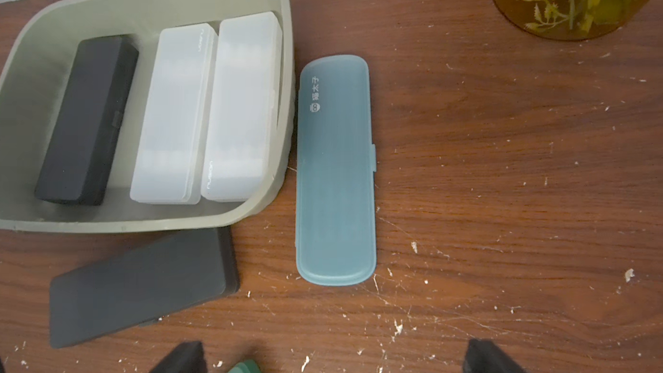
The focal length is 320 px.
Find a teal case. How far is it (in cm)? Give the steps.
Position in the image: (336, 152)
Edge pixels: (335, 56), (335, 285)
Span in pixels = 285 − 56 = 229 px
Physical span ≈ 21.8 cm
Distance = focal length × physical span ÷ span in pixels = 320 × 21.8 ÷ 229 = 30.5 cm
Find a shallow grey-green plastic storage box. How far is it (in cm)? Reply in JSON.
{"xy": [139, 9], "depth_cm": 38.1}
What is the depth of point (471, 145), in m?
0.309
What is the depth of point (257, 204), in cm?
27.2
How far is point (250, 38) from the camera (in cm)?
36.1
